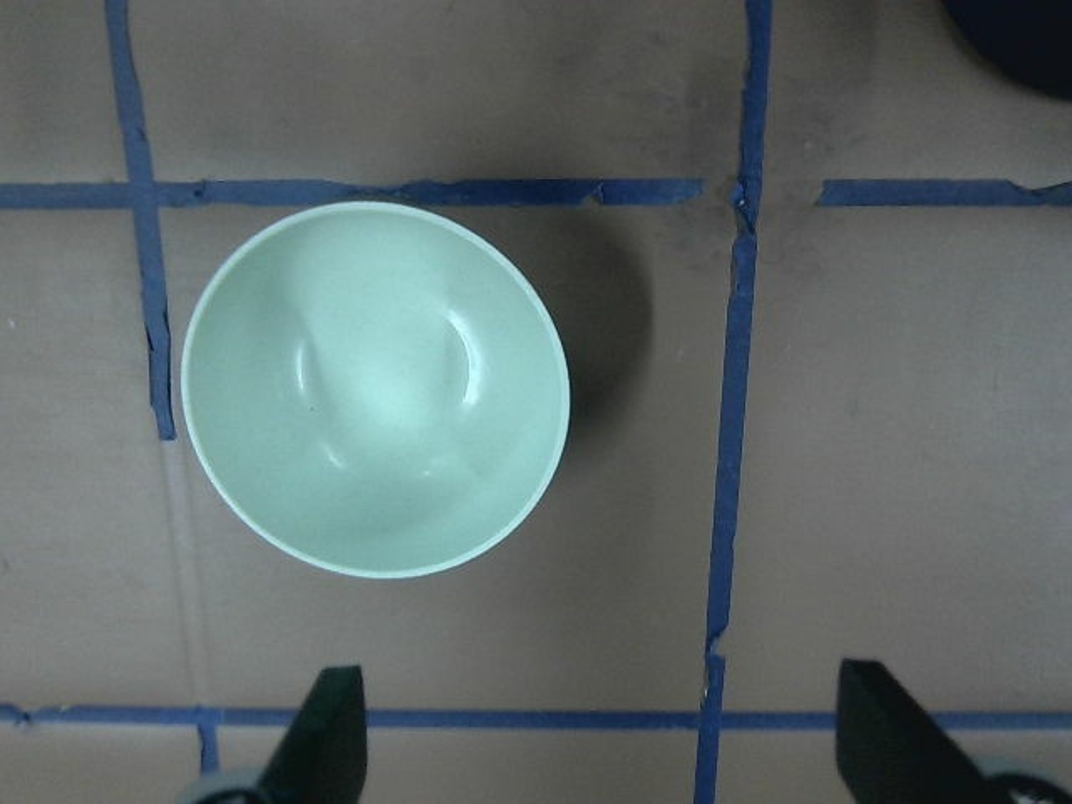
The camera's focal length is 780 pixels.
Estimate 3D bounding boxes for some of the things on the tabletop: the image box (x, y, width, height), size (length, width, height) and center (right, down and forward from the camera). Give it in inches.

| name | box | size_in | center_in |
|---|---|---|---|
| light green bowl | [181, 203, 389, 375] | [5.2, 5.1, 2.0] | [-2.2, -0.3, 11.6] |

